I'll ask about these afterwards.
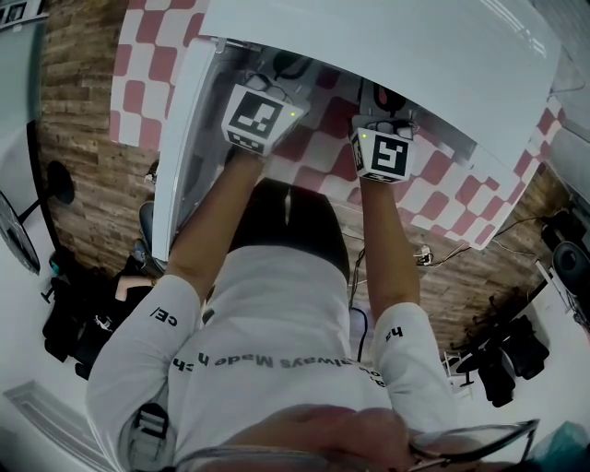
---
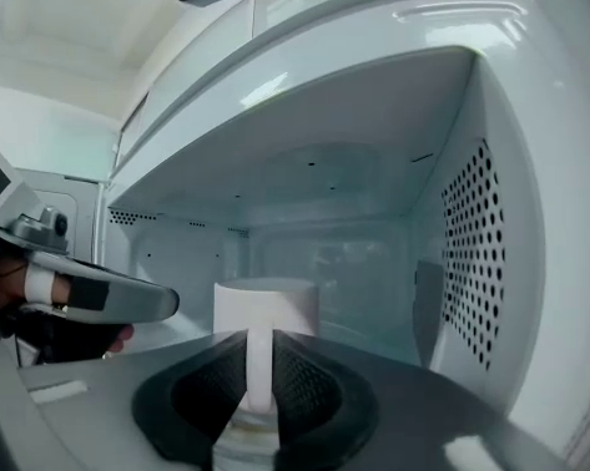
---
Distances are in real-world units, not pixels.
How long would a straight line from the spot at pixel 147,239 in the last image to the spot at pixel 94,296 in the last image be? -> around 16.7 cm
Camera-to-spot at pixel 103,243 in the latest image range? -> around 15.1 cm
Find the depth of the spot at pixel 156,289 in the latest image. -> around 10.4 cm
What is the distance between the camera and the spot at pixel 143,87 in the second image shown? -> around 124.7 cm
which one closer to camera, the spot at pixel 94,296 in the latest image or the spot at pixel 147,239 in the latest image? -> the spot at pixel 94,296 in the latest image
